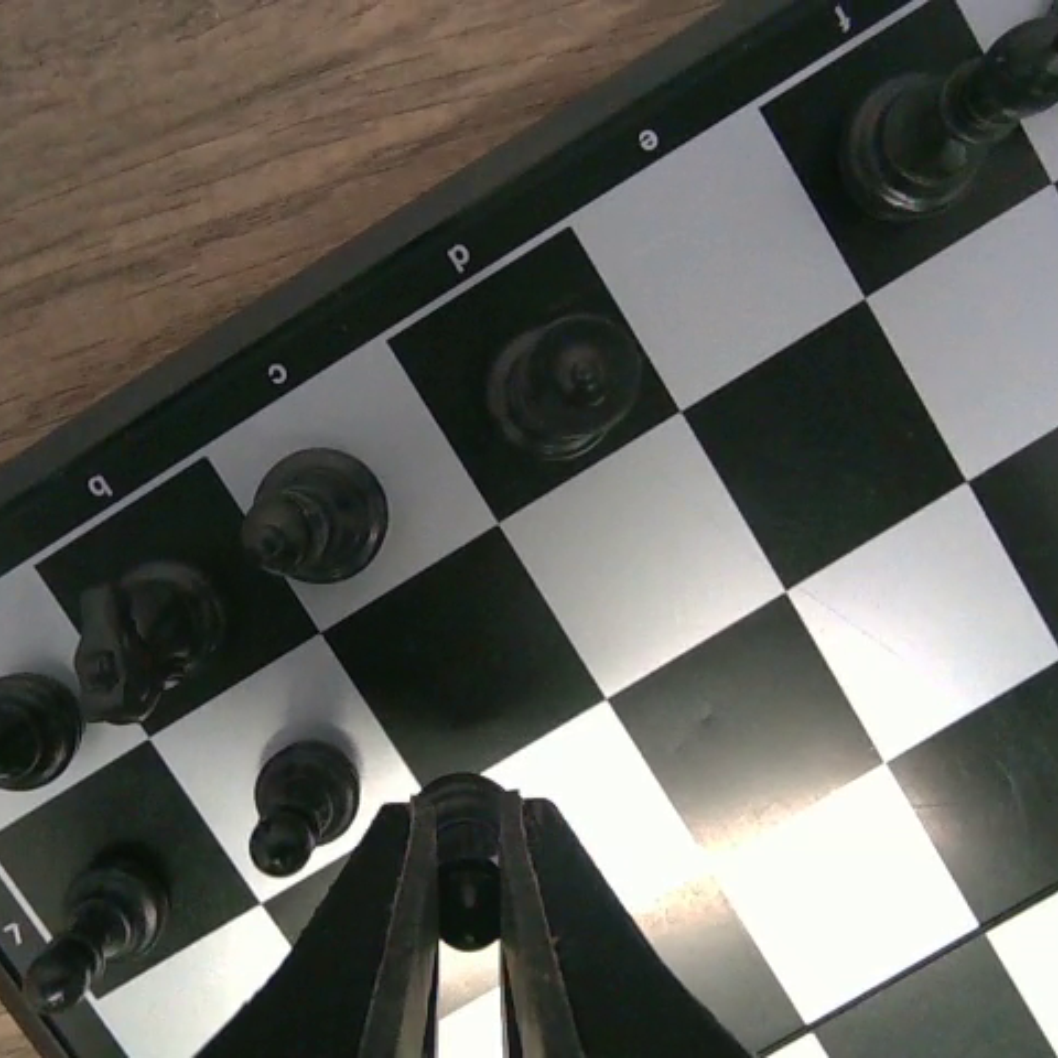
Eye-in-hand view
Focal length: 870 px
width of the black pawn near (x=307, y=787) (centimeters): 1.4
